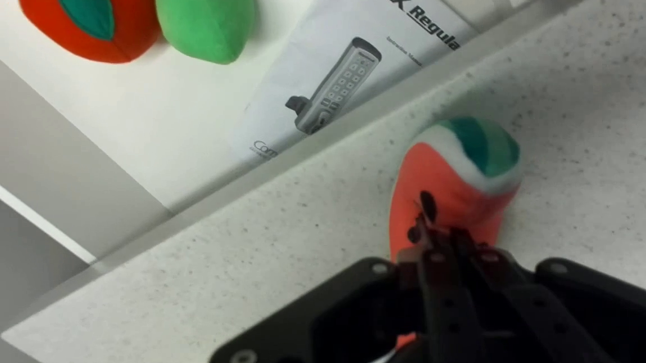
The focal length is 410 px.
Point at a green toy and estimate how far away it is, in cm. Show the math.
Pixel: (205, 11)
Opposite edges: (160, 24), (253, 24)
Apparent size = 253 - 160 = 93 px
True size: about 6.0 cm
Depth = focal length * true size / apparent size = 410 * 6.0 / 93 = 26.5 cm
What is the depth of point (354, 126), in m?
0.190
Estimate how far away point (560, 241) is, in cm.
21.3
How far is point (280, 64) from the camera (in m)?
0.333
